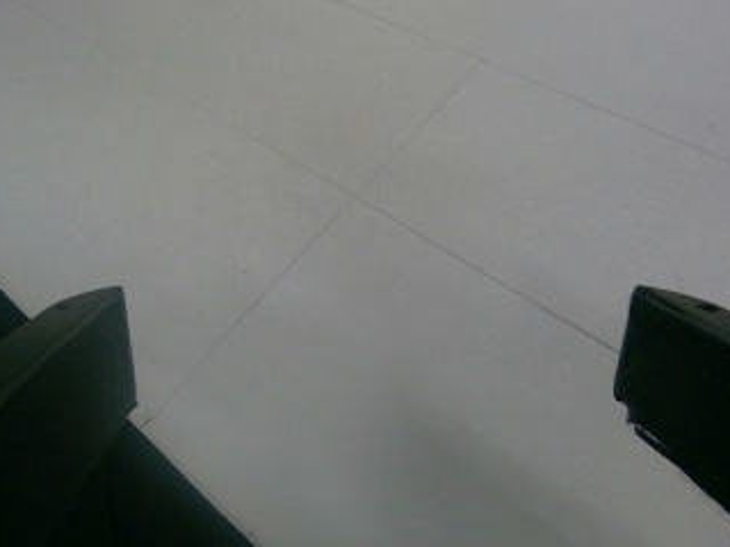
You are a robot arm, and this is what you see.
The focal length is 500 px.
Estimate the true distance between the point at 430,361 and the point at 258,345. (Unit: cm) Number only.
6
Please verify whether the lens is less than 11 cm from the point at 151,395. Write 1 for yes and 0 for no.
0
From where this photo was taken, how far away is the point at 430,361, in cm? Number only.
16
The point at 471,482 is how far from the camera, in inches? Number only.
6
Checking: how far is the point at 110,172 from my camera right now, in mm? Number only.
199
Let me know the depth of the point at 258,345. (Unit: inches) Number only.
6
